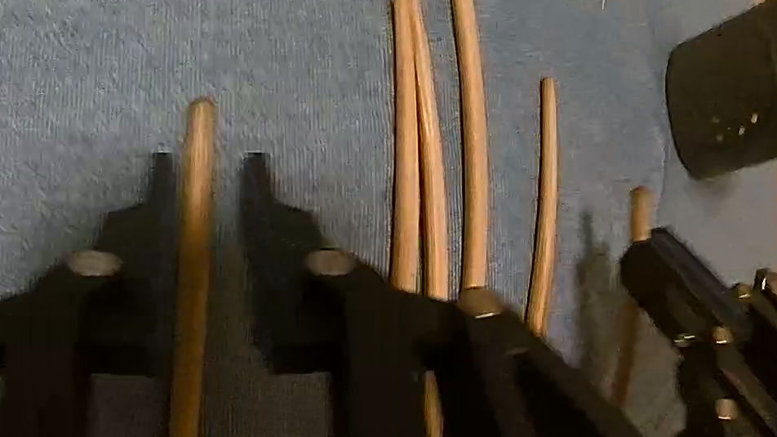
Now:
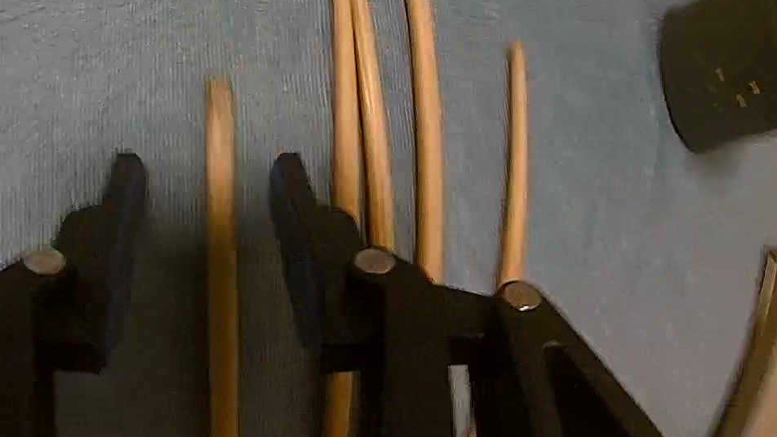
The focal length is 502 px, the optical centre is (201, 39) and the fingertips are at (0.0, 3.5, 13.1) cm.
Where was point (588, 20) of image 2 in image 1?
[607, 56]
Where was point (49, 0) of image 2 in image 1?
[122, 24]
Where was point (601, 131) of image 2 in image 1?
[617, 159]
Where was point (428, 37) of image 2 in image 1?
[477, 73]
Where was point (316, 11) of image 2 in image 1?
[379, 46]
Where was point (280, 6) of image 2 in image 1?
[346, 41]
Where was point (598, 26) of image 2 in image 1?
[616, 62]
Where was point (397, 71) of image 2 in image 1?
[449, 103]
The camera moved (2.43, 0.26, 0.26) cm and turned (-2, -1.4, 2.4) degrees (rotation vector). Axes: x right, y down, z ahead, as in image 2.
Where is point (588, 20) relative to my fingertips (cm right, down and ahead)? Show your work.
Same point in image 1: (607, 56)
Lens distortion: too large to triangulate
Depth ≈ 15.3 cm
Right of the camera ≈ 15.1 cm
Down from the camera ≈ -0.8 cm
Offset = (right, down, depth) - fingertips = (15.1, -0.8, 15.3) - (0.0, 3.5, 13.1) = (15.1, -4.3, 2.2) cm
Is that point where the fingertips would close? no
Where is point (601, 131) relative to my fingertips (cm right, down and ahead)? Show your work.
Same point in image 1: (617, 159)
Lens distortion: too large to triangulate
Depth ≈ 14.0 cm
Right of the camera ≈ 14.9 cm
Down from the camera ≈ 3.4 cm
Offset = (right, down, depth) - fingertips = (14.9, 3.4, 14.0) - (0.0, 3.5, 13.1) = (14.9, -0.1, 0.9) cm
Is that point where the fingertips would close? no
